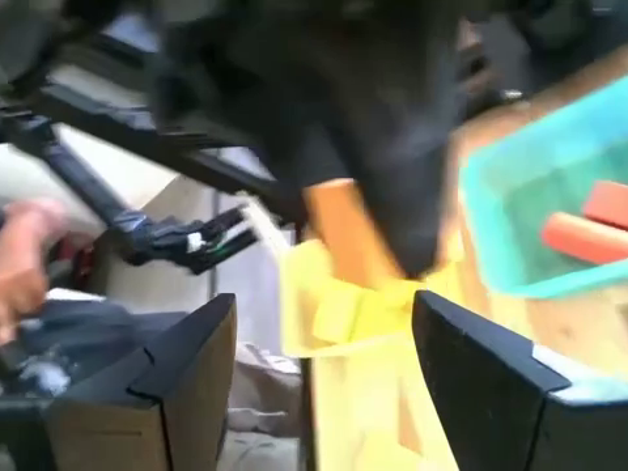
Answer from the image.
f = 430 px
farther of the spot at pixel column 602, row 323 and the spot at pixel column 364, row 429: The spot at pixel column 364, row 429.
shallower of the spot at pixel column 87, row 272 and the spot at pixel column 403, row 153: The spot at pixel column 403, row 153.
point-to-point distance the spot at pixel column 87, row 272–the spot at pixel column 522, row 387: 3883 mm.
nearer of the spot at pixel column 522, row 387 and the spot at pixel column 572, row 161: The spot at pixel column 522, row 387.
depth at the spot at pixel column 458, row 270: 424 mm.
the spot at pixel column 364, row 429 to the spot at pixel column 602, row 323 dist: 242 mm.
